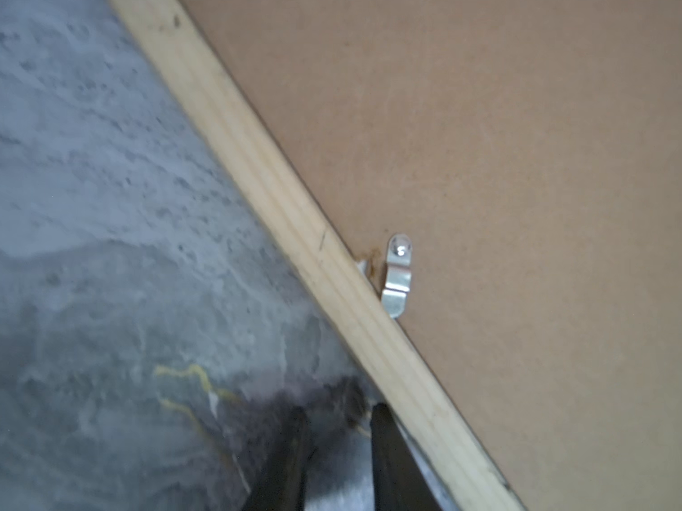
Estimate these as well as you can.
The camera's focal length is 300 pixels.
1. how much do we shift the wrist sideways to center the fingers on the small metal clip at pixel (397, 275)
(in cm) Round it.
Just about 2 cm right.
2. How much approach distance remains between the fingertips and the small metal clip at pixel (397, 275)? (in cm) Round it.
Estimated 3 cm.
